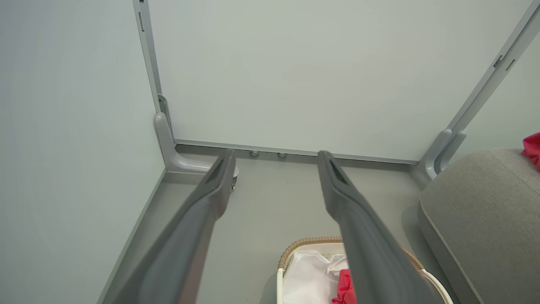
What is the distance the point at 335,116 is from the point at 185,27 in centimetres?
49.3

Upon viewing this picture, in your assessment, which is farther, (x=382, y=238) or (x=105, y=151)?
(x=105, y=151)

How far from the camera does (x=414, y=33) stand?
0.523m

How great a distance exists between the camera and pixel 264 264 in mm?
506

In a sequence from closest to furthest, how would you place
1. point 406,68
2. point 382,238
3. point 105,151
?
point 382,238 → point 105,151 → point 406,68

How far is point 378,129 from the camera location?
707 mm

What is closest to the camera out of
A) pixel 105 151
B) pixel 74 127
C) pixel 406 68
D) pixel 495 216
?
pixel 74 127

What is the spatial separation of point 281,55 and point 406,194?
679mm

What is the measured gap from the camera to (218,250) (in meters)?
0.518

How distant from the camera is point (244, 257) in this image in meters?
0.514

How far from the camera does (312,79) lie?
0.591 metres

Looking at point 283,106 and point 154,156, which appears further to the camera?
point 283,106

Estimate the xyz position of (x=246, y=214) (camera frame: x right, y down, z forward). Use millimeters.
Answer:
(-70, 205, 610)

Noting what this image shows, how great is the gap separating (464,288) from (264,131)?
2.110 feet

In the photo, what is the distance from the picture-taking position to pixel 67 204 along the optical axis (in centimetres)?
26.4

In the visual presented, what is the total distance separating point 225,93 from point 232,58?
0.105 m

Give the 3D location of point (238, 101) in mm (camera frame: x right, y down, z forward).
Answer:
(-96, -133, 622)

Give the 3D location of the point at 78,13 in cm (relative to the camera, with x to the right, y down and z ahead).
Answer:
(-24.7, -17.0, 24.7)

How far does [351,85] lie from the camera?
607mm

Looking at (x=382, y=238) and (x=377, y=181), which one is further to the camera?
(x=377, y=181)

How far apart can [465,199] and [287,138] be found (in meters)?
0.492

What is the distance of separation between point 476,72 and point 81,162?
3.225 feet

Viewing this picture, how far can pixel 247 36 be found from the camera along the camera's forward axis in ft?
1.687
